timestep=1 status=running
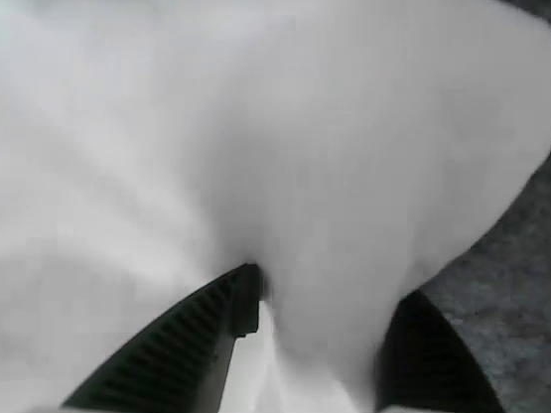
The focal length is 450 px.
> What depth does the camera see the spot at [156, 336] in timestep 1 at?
9.9 centimetres or so.
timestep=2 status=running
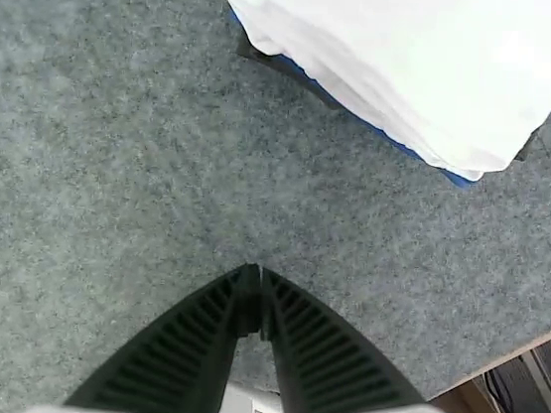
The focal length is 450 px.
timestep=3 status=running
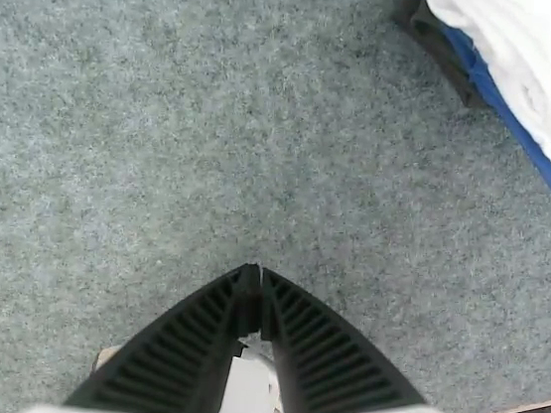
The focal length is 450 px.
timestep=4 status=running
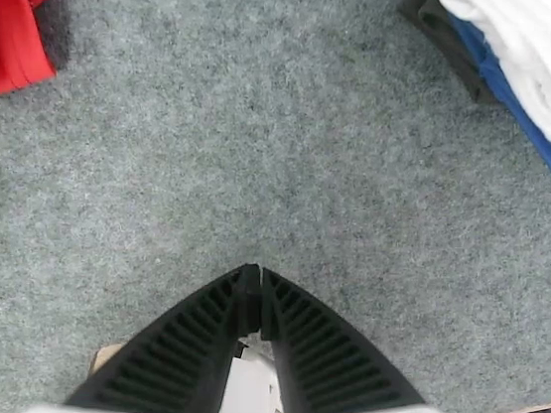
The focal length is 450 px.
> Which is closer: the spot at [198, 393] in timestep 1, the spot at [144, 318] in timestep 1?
Pretty sure it's the spot at [198, 393] in timestep 1.
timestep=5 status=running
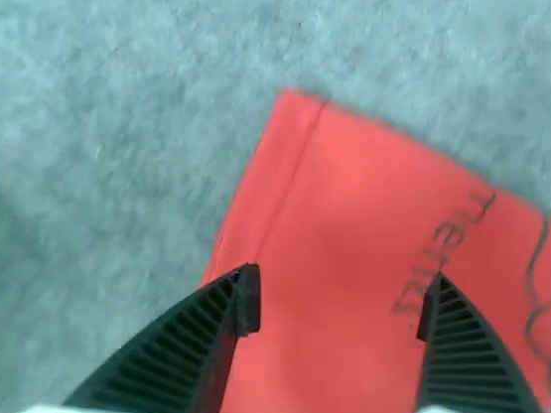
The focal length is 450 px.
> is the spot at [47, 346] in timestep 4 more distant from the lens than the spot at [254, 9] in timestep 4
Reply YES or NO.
YES.
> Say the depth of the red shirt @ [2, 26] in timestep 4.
About 18.1 centimetres from the camera.
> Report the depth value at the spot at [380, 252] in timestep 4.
Depth: 22.4 centimetres.
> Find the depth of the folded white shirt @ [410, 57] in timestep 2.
Roughly 16.1 centimetres from the viewpoint.
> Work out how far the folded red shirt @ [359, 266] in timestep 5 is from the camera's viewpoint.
Somewhere near 18.6 centimetres.
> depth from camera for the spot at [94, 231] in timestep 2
That's 24.4 centimetres.
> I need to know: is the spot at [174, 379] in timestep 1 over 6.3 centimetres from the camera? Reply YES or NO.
YES.
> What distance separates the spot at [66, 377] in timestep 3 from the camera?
The camera is 25.3 centimetres from the spot at [66, 377] in timestep 3.
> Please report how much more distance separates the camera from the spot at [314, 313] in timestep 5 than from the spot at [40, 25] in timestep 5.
It's 2.6 centimetres deeper.
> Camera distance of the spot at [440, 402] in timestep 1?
Its depth is about 8.3 centimetres.
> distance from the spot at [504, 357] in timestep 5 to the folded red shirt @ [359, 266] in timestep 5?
9.7 centimetres
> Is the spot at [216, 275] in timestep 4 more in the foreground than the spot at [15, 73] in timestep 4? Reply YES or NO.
NO.
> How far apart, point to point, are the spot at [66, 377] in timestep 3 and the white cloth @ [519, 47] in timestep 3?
Close to 26.9 centimetres.
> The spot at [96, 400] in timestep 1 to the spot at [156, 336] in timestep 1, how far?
Estimated: 1.9 centimetres.
